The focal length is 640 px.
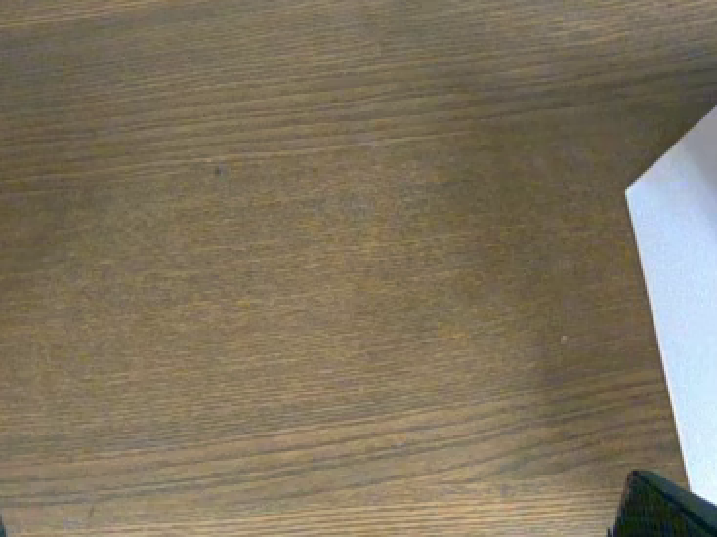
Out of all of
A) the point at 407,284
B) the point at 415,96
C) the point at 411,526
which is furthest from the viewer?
the point at 415,96

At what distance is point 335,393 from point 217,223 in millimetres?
106

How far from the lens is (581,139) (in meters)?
0.33

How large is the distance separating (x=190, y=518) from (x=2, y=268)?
0.546ft

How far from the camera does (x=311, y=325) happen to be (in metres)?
0.31

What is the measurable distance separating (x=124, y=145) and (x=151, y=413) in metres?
0.14

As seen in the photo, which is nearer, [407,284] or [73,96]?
[407,284]

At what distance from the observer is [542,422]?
0.30 m

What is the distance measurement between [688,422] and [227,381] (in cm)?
20.8

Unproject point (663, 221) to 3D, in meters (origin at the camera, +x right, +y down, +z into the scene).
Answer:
(0.131, -0.020, 0.282)

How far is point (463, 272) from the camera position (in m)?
0.31

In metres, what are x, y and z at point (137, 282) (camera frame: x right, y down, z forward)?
(-0.115, 0.007, 0.321)

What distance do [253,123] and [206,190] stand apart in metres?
0.04

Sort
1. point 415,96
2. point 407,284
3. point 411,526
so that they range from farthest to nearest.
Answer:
point 415,96, point 407,284, point 411,526

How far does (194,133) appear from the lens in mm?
339

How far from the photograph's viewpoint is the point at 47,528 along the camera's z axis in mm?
295

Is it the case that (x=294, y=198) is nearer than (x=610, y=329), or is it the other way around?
(x=610, y=329)

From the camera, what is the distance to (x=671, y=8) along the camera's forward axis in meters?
0.34

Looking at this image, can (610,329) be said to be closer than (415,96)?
Yes

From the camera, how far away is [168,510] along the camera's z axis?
29.4 centimetres

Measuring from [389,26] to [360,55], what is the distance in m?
0.02

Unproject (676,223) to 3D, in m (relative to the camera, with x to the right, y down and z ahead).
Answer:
(0.131, -0.018, 0.271)

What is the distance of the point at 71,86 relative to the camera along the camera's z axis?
35.0 centimetres
